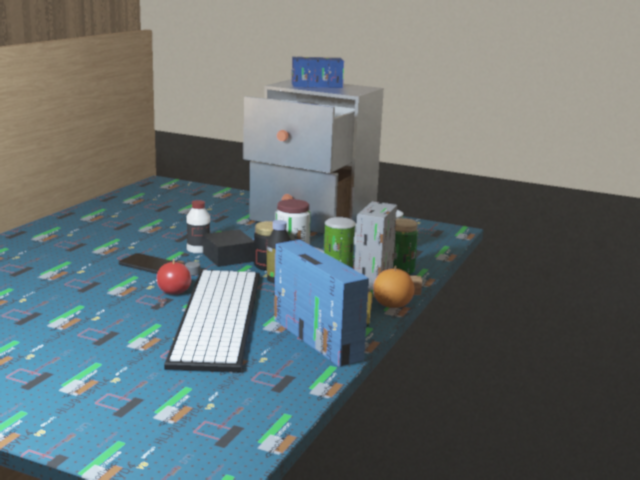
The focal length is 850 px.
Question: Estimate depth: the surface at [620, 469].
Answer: 2.73 m

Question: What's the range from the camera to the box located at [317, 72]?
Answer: 2.16 m

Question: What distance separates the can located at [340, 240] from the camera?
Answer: 1.82 m

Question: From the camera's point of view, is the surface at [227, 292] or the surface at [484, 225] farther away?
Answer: the surface at [484, 225]

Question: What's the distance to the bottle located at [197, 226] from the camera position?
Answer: 1.96 m

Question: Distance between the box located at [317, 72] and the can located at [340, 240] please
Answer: 0.55 m

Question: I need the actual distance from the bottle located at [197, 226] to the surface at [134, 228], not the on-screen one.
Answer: 0.25 m

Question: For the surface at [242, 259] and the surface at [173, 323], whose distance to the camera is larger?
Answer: the surface at [242, 259]

